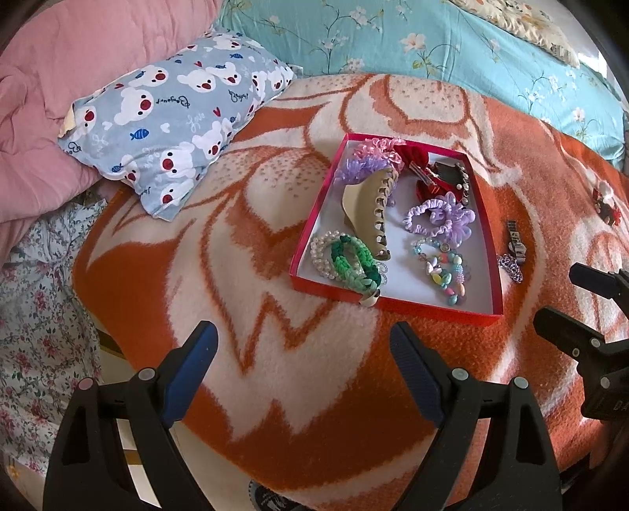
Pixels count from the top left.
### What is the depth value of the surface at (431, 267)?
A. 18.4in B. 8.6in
B. 8.6in

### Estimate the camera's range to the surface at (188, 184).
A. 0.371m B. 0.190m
A. 0.371m

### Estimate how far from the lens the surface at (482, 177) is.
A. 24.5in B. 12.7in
B. 12.7in

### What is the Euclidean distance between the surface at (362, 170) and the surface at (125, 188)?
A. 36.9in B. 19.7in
B. 19.7in

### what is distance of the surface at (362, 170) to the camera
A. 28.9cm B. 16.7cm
A. 28.9cm

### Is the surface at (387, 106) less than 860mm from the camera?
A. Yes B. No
A. Yes

